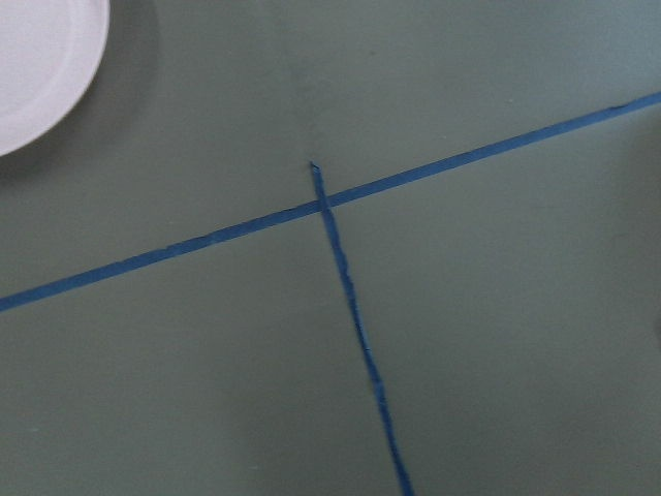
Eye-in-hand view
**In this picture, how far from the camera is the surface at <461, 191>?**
0.429 m

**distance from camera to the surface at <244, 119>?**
0.394 m

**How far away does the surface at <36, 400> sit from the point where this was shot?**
0.369 m

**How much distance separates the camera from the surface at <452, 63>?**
0.428 m

